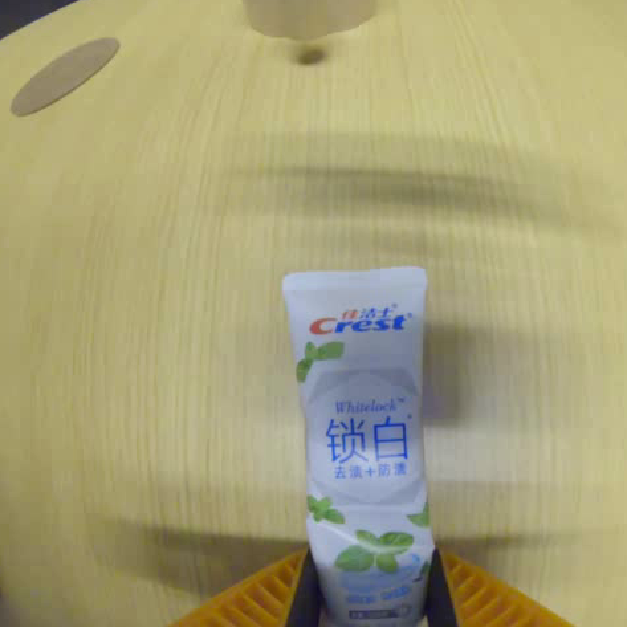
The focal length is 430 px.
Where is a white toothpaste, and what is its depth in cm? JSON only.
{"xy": [359, 444], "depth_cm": 11.4}
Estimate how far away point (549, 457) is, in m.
0.140
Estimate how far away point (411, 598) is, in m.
0.109
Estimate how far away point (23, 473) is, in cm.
13.7
